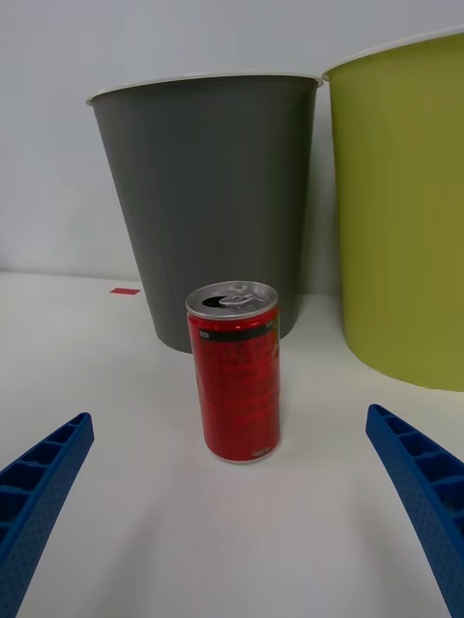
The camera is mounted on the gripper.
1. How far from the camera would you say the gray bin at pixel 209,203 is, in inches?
11.5 in.
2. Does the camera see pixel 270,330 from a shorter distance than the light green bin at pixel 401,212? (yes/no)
yes
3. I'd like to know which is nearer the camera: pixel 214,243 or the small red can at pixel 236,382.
The small red can at pixel 236,382, by the look of it.
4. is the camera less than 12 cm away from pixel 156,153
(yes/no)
no
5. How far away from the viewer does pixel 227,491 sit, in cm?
It's 22.2 cm away.
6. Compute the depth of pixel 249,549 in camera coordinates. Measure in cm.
It's roughly 18.9 cm from the lens.
